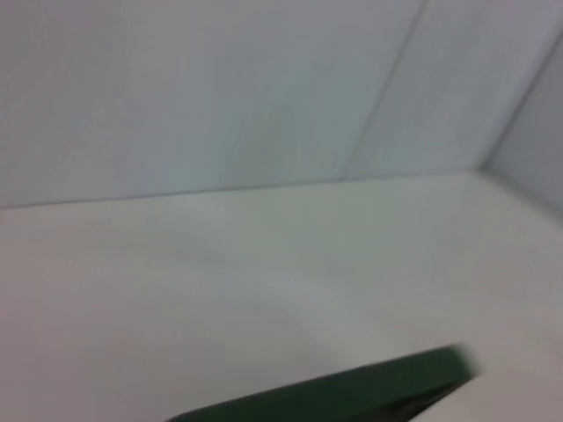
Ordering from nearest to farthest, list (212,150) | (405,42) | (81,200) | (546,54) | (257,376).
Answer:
(257,376), (81,200), (212,150), (405,42), (546,54)

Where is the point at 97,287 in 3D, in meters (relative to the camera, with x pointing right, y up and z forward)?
(-0.109, -0.045, 0.328)

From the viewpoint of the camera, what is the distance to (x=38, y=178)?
0.36 meters

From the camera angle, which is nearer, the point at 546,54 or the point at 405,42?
the point at 405,42

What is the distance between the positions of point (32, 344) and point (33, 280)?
0.166 feet

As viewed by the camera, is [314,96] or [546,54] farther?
[546,54]

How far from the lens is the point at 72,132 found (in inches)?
14.18

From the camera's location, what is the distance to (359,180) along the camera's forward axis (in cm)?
66.6

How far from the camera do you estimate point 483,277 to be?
575mm

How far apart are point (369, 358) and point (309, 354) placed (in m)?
0.05

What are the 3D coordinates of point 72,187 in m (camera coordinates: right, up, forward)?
(-0.146, 0.019, 0.387)

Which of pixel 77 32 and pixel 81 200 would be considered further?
pixel 81 200

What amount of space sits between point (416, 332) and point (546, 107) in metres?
0.55

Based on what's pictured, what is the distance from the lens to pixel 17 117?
1.081 ft

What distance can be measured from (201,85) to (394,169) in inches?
14.49

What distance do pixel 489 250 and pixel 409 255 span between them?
0.16m

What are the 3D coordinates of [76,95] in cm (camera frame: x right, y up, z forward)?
(-12.8, 7.6, 34.7)

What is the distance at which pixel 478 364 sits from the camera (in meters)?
0.42

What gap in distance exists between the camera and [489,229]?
0.72 metres

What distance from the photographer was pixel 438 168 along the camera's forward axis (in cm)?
79.9

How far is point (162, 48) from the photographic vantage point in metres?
0.37

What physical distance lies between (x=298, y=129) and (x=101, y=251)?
0.779ft

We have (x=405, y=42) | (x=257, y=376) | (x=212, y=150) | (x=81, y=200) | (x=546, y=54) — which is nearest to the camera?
(x=257, y=376)
